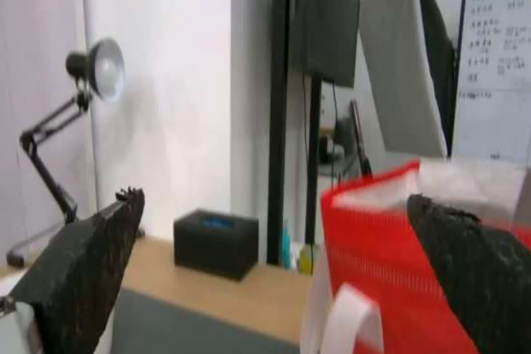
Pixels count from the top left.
The longest visible dimension of the black box is 0.22 m.
